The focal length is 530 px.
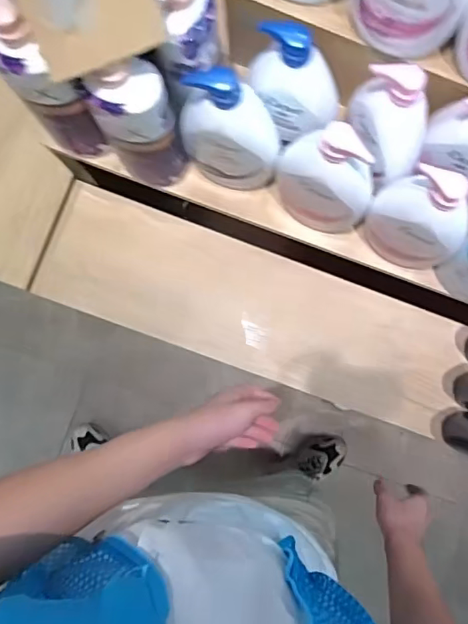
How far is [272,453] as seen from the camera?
1.483m

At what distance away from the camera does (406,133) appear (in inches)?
24.59

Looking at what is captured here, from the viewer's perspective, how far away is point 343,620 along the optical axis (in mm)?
374

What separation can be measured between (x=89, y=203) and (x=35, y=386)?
3.384 ft

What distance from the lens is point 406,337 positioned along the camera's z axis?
850 mm

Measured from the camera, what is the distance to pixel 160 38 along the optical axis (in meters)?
0.547

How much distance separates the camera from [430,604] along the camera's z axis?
1.763 ft

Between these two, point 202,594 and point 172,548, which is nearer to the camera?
point 202,594

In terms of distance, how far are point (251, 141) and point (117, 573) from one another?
19.12 inches

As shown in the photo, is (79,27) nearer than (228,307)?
Yes

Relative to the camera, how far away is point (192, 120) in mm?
646

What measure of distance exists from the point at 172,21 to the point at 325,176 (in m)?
0.227

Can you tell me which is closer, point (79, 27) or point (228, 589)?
point (228, 589)

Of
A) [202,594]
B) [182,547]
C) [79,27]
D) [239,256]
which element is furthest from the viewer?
[239,256]

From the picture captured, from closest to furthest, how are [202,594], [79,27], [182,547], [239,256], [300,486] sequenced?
[202,594]
[182,547]
[79,27]
[300,486]
[239,256]

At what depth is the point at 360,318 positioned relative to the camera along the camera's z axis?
2.844 ft

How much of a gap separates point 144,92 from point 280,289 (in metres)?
0.429

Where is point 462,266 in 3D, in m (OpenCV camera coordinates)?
(0.296, -0.056, 0.641)

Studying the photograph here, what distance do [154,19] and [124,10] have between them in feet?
0.089

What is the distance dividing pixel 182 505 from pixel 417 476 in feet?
3.943

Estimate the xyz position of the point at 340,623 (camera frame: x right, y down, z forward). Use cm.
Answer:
(8.1, 23.0, 36.8)

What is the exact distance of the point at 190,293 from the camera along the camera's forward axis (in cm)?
92.1

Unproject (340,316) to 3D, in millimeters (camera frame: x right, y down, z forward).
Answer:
(190, 11, 881)
